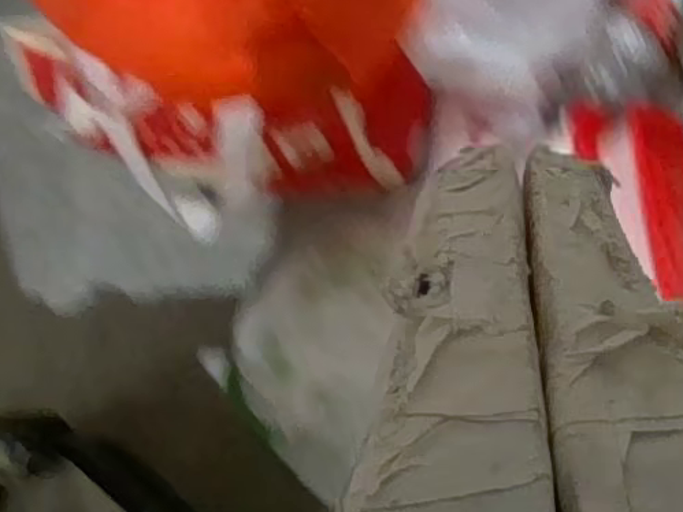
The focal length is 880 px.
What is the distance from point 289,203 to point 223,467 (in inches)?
8.79

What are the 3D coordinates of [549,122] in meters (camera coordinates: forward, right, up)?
(0.661, 0.159, 0.102)

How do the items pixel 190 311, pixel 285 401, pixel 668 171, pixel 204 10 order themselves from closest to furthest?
pixel 204 10 → pixel 285 401 → pixel 668 171 → pixel 190 311

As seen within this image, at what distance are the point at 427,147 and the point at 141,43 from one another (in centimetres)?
27.4

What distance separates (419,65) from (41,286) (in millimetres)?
403

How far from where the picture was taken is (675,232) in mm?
644

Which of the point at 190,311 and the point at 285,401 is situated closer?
the point at 285,401

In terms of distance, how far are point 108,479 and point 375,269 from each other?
0.210m

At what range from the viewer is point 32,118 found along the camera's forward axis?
0.804m

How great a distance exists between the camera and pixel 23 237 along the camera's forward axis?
0.789m

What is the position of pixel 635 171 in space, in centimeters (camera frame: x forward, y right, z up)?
(63.0, 21.6, 6.2)

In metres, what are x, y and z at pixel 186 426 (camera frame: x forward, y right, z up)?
(0.749, -0.124, -0.139)

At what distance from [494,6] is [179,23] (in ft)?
0.693

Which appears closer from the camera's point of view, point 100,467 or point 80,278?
point 100,467

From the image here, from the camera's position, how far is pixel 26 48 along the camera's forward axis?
58.5 cm

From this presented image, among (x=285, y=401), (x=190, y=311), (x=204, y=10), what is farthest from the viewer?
(x=190, y=311)

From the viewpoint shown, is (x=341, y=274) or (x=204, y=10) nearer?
(x=204, y=10)

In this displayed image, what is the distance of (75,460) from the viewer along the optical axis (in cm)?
49.4

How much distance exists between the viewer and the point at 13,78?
811mm

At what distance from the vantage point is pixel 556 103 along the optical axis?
66.2 centimetres

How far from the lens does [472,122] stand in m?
0.673

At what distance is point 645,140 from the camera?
0.640 m

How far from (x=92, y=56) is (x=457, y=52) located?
0.217 m
